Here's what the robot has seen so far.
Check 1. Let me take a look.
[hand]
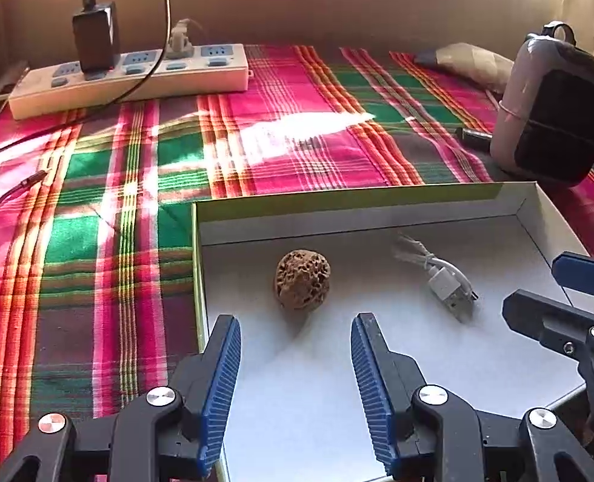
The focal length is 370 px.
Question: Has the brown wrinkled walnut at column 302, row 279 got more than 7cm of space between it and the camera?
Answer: Yep.

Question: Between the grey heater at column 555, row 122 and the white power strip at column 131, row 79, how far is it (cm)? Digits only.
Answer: 38.0

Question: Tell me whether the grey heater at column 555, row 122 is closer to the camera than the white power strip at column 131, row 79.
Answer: Yep.

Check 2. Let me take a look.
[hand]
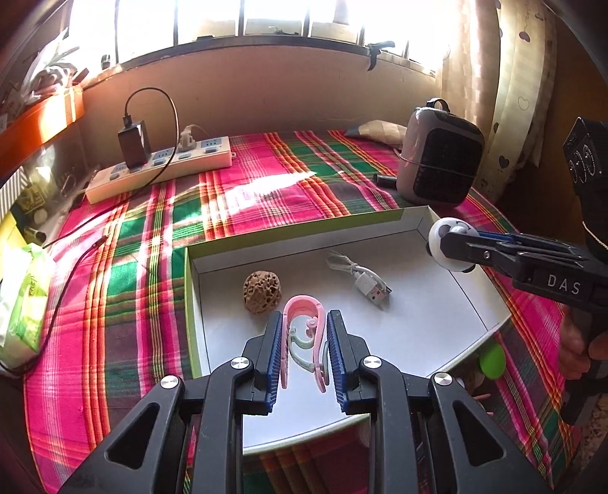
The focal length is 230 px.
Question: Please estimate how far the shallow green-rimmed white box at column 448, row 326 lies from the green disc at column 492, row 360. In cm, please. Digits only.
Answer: 5.5

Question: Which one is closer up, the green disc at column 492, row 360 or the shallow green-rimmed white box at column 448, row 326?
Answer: green disc

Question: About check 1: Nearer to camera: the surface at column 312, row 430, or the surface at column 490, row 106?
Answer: surface at column 312, row 430

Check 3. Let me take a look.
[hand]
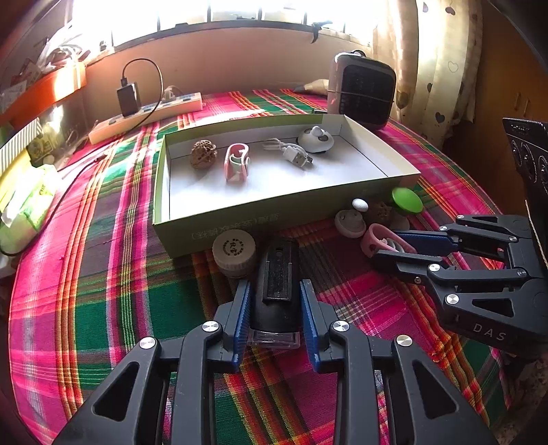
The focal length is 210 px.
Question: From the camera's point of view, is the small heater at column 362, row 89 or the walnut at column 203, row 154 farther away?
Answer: small heater

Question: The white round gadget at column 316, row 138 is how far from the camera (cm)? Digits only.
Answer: 22.9

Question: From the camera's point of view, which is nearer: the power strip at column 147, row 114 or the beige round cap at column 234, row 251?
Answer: beige round cap

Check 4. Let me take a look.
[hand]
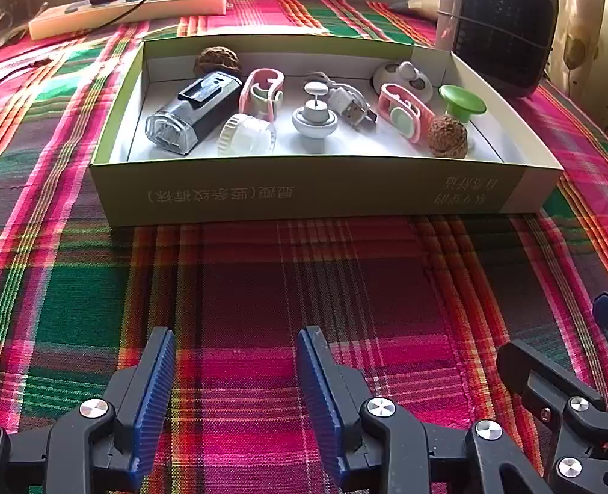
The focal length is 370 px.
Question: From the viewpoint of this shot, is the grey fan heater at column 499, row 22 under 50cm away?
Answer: Yep.

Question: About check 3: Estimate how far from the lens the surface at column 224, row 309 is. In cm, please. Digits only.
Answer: 9.3

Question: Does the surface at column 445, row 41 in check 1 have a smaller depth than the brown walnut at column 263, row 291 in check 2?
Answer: Nope.

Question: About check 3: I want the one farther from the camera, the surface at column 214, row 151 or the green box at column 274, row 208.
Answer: surface at column 214, row 151

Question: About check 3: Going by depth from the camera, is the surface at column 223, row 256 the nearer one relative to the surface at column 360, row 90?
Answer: Yep.

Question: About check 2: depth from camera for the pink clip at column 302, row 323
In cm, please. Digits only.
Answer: 11.5

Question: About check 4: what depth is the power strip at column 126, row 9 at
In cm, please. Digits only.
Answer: 33.0

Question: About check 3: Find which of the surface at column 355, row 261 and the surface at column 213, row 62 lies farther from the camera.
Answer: surface at column 213, row 62

